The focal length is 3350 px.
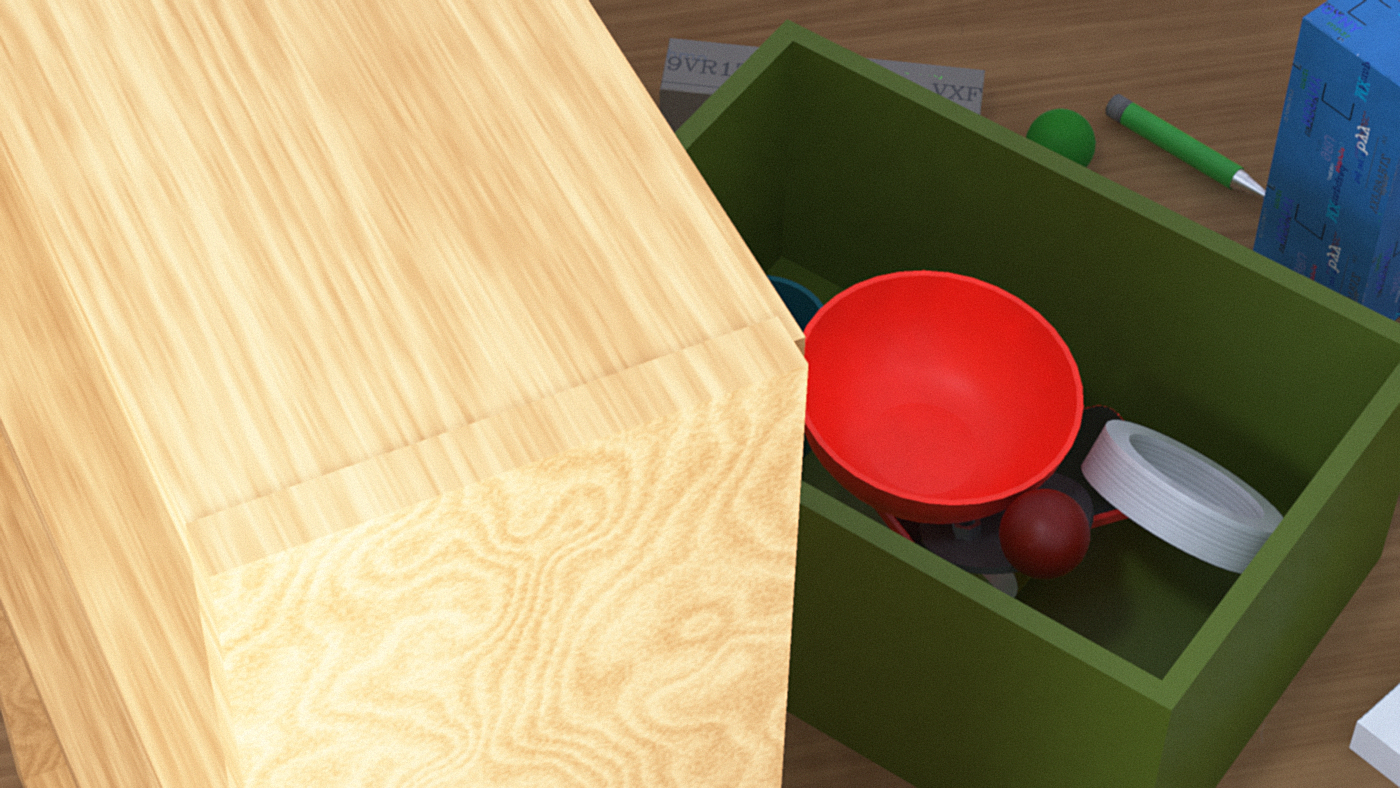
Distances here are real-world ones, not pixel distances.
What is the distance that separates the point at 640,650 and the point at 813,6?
1.154 meters

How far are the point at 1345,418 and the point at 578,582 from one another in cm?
89.4

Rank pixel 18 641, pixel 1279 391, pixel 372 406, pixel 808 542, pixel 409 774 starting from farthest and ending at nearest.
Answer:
pixel 1279 391, pixel 808 542, pixel 18 641, pixel 409 774, pixel 372 406

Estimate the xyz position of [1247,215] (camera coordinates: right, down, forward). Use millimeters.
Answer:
(309, -101, 1892)

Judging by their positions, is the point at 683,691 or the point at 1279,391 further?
the point at 1279,391

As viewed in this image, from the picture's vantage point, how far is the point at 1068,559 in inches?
61.73

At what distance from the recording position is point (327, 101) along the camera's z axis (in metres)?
0.877

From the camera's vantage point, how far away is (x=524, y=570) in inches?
32.75

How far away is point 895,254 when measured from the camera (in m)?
1.799

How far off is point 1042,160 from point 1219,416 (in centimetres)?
16.6

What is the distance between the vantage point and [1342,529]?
5.292ft

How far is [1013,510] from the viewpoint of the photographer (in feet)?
5.165

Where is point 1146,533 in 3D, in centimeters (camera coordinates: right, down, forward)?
(23.2, 7.3, 174.3)

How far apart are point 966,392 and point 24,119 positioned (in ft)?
2.847

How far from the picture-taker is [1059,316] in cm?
175.0

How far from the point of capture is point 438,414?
810mm

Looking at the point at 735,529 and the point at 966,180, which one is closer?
the point at 735,529
